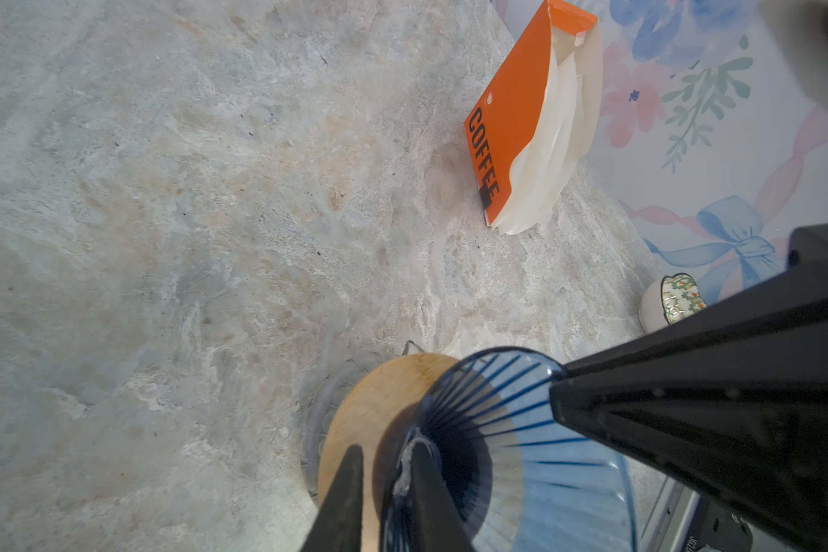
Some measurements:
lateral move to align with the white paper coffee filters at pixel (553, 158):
right 15.3 cm
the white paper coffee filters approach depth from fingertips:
23.0 cm
